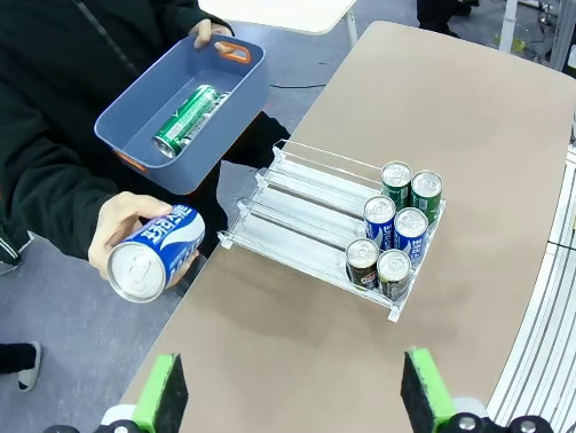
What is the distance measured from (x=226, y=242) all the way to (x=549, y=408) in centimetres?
75.1

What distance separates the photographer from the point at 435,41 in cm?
98.8

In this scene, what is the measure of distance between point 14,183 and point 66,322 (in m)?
1.57

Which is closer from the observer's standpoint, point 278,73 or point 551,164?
point 551,164

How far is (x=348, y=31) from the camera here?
4.607 feet

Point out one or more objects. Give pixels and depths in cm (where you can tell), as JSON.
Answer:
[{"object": "Pocari can", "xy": [156, 253]}, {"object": "dispenser", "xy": [305, 199], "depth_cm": 84.3}]

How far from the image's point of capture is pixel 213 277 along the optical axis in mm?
807

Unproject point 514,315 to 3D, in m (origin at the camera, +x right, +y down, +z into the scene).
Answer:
(0.401, 0.172, 0.636)

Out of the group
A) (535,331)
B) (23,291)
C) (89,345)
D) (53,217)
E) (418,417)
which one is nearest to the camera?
(418,417)

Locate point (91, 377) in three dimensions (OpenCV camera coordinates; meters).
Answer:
(-0.943, 0.758, 1.700)

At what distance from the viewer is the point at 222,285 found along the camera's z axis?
794mm

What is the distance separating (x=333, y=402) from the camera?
644mm

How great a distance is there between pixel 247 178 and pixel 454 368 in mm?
1579

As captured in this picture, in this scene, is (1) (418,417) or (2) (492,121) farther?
(2) (492,121)

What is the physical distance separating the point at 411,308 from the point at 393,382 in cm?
13.4

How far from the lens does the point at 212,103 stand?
67.6 centimetres

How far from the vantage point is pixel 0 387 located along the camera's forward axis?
1.75 meters

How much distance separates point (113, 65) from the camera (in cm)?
69.4
